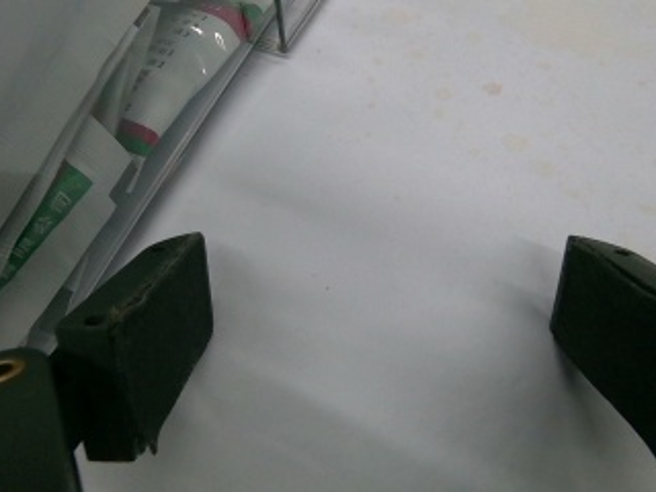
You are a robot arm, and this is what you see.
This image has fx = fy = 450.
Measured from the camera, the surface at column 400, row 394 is 95 mm away.
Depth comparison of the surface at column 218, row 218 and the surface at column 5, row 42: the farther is the surface at column 218, row 218.
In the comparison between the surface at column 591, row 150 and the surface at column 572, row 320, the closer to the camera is the surface at column 572, row 320.
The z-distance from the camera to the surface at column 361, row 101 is 132 mm.
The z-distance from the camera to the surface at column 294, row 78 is 137 mm.
